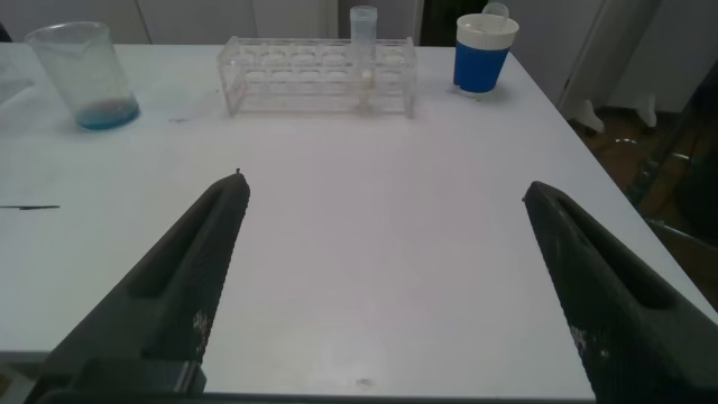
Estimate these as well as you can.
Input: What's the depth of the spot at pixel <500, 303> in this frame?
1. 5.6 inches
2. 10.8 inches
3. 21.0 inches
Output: 2. 10.8 inches
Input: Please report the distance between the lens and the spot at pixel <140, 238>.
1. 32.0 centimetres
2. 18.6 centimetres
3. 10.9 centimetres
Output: 1. 32.0 centimetres
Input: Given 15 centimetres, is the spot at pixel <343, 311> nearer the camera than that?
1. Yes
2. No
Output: 2. No
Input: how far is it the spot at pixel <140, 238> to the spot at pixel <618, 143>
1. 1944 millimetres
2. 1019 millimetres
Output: 1. 1944 millimetres
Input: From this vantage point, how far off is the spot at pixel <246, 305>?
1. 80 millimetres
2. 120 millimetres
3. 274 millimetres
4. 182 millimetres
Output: 3. 274 millimetres
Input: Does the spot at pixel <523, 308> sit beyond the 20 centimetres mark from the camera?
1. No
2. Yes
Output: 2. Yes
